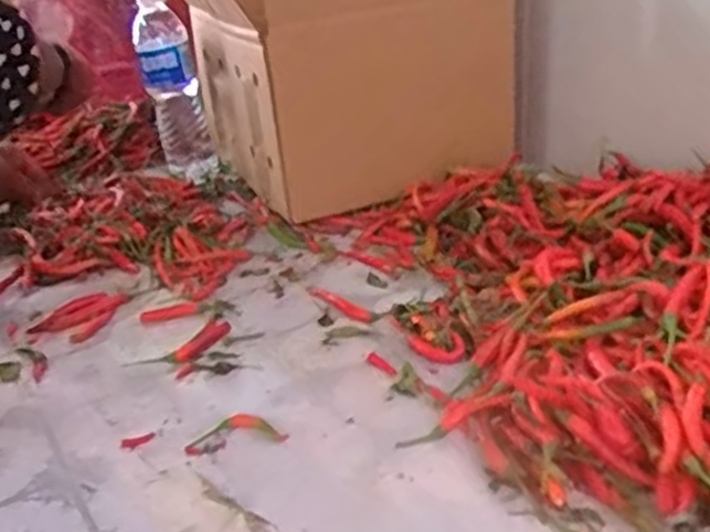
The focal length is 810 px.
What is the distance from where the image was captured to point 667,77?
77.4 centimetres

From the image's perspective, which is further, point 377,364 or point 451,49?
point 451,49

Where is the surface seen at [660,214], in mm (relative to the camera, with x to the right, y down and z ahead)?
(249, -42, 668)

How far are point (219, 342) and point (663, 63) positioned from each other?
49.1 cm

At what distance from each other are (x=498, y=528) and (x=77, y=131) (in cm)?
84.6

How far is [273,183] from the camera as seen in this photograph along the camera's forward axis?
82.7cm

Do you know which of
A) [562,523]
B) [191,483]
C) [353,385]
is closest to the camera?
[562,523]

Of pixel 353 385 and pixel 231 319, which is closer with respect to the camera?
pixel 353 385

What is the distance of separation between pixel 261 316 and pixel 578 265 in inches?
10.28

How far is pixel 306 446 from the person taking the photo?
0.512m

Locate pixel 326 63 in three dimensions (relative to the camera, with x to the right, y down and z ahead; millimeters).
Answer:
(-28, -195, 781)

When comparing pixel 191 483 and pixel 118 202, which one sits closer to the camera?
pixel 191 483

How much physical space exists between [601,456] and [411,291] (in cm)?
26.6

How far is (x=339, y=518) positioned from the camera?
0.453 meters

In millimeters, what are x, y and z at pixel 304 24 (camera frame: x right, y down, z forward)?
(-47, -223, 749)

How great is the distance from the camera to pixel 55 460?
0.500 meters

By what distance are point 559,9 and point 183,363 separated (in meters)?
0.545

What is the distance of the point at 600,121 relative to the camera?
0.838 metres

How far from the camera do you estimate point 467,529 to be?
44.0 cm

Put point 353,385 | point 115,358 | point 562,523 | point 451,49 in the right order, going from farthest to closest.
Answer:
point 451,49 → point 115,358 → point 353,385 → point 562,523

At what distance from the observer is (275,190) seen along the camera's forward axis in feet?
2.693

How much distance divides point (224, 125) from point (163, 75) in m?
0.090

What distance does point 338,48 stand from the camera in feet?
2.551
